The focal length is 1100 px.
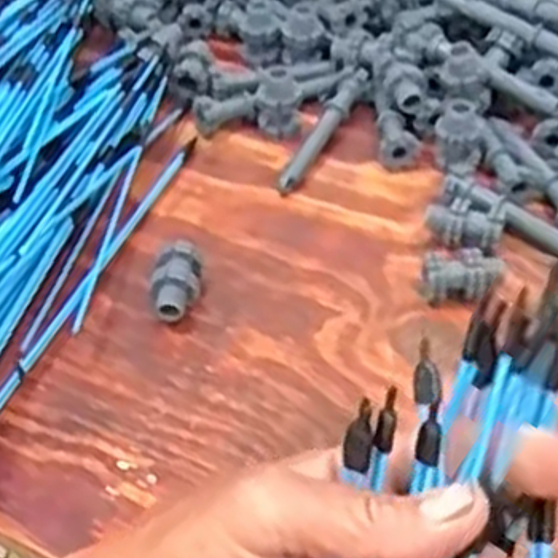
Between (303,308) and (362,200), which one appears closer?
(303,308)

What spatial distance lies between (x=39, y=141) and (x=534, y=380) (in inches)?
13.33

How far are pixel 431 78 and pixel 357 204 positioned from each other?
0.317ft

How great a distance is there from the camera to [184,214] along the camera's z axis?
600 mm

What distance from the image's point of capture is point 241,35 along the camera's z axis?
27.27 inches

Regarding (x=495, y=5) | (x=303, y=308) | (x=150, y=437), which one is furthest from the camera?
(x=495, y=5)

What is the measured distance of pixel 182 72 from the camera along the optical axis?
0.665 meters

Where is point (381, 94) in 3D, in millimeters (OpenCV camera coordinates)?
(59, -106, 653)

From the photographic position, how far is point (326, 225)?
1.937 ft

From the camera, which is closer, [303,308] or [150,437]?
[150,437]

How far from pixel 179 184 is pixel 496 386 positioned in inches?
13.19

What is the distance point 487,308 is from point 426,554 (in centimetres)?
7.5

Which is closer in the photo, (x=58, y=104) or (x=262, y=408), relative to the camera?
(x=262, y=408)

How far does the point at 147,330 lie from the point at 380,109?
8.13 inches

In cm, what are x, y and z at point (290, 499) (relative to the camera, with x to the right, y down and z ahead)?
(0.3, 6.0, 29.5)

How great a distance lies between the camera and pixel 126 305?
1.827ft

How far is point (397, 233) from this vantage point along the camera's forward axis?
0.584m

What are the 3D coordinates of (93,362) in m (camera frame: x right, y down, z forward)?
(-0.089, 0.040, 0.522)

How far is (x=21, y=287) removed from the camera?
0.540m

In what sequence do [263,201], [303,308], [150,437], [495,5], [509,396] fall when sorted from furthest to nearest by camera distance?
[495,5] > [263,201] > [303,308] > [150,437] > [509,396]

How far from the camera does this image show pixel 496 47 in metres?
0.660

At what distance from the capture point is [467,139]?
24.17 inches

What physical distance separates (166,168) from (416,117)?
143mm
